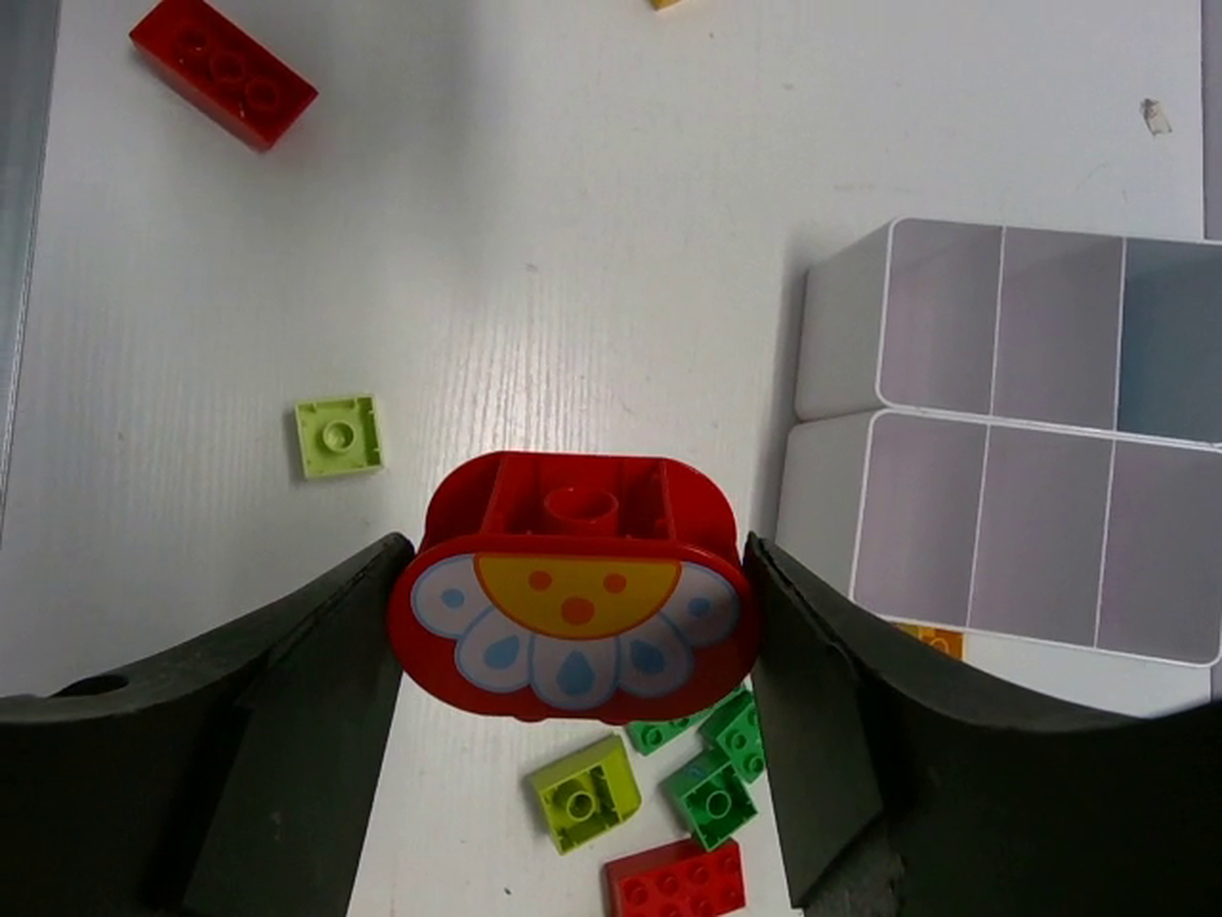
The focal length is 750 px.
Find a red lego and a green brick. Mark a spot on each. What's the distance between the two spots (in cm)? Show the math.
Red lego: at (193, 46), depth ≈ 29.9 cm
Green brick: at (587, 791), depth ≈ 33.7 cm
Offset in the image plane ≈ 35.4 cm
Depth offset = 33.7 - 29.9 = 3.8 cm
Total distance = √(offset in the image plane² + depth offset²) = √(35.4² + 3.8²) = 35.6 cm
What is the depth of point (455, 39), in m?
0.36
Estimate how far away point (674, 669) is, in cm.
12.8
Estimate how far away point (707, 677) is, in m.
0.13
